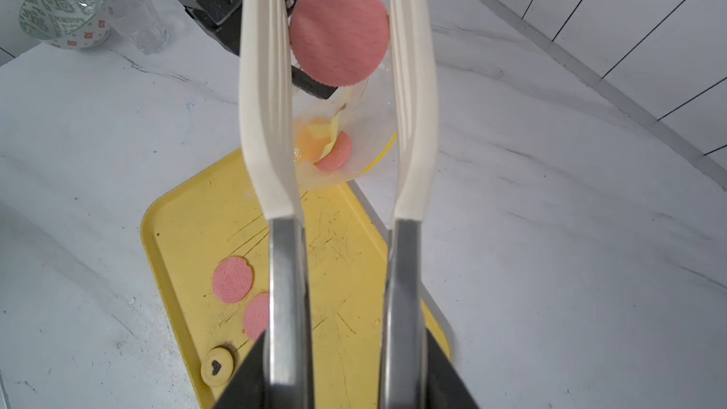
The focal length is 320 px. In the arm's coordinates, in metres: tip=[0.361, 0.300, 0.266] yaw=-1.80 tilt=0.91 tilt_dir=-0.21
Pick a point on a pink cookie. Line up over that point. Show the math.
Pink cookie: pixel (231, 280)
Where the gripper would land: (351, 332)
Error right in the image ~ -0.126 m
Error up in the image ~ 0.043 m
Image right, in the arm's axes = (cos(yaw), sin(yaw)) = (cos(-1.80), sin(-1.80)) = (-0.227, -0.974)
Image up, in the arm's axes = (-sin(yaw), cos(yaw)) = (0.974, -0.227)
Move = error right * image right + error up * image up = -0.126 * (-0.227, -0.974) + 0.043 * (0.974, -0.227) = (0.070, 0.113) m
Goal = tip + move = (0.361, 0.300) + (0.070, 0.113) = (0.431, 0.413) m
Distance to move = sqrt(0.070**2 + 0.113**2) = 0.133 m
Lined up before moving (within 0.02 m)? 0.133 >= 0.02, so no
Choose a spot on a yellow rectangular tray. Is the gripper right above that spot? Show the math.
Yellow rectangular tray: pixel (203, 224)
Where the gripper would land: (351, 332)
Error right in the image ~ -0.169 m
Error up in the image ~ 0.100 m
Image right, in the arm's axes = (cos(yaw), sin(yaw)) = (cos(-1.80), sin(-1.80)) = (-0.227, -0.974)
Image up, in the arm's axes = (-sin(yaw), cos(yaw)) = (0.974, -0.227)
Move = error right * image right + error up * image up = -0.169 * (-0.227, -0.974) + 0.100 * (0.974, -0.227) = (0.136, 0.142) m
Goal = tip + move = (0.361, 0.300) + (0.136, 0.142) = (0.497, 0.442) m
Distance to move = sqrt(0.136**2 + 0.142**2) = 0.197 m
Lined up (within 0.02 m)? 0.197 >= 0.02, so no
